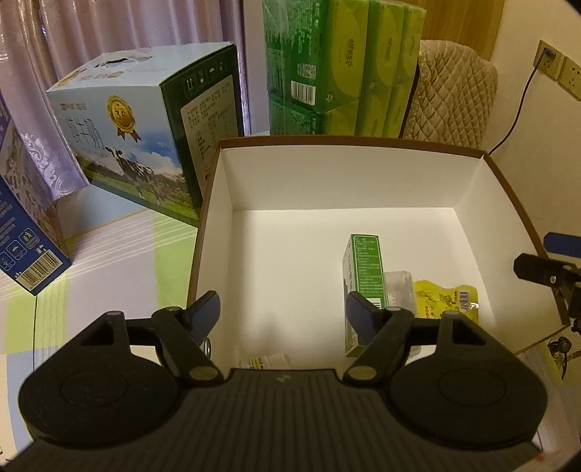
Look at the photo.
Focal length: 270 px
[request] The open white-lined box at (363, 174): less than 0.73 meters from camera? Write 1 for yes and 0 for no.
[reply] 1
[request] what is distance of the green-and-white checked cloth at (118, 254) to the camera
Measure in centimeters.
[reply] 31.5
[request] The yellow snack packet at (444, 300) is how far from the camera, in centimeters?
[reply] 26.6
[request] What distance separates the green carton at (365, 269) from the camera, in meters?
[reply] 0.246
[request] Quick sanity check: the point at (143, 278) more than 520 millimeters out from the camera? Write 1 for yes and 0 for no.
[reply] 0
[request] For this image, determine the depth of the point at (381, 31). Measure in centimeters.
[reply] 24.0
